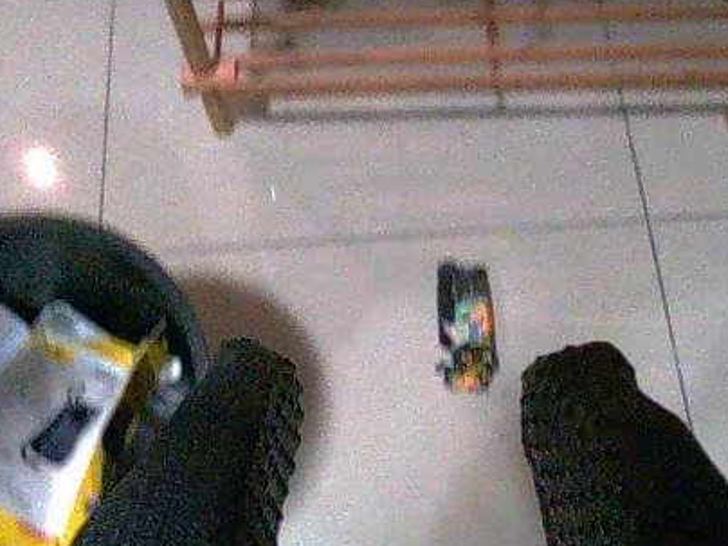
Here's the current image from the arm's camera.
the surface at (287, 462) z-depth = 8.9cm.
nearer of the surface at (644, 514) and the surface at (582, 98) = The surface at (644, 514).
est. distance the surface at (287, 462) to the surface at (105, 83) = 79.8cm.
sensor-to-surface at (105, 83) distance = 80.3cm.
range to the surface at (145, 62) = 81.1cm.
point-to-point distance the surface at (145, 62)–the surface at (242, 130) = 14.3cm.
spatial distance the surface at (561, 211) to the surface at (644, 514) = 69.1cm.
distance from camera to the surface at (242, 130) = 77.7cm.
